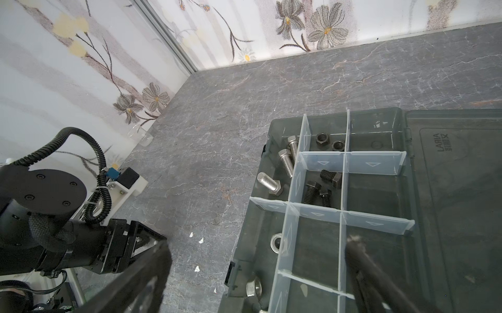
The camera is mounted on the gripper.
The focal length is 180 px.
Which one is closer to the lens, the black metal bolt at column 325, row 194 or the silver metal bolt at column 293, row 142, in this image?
The black metal bolt
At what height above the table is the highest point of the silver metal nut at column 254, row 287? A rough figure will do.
1 inch
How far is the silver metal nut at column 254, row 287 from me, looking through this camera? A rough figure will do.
9 inches
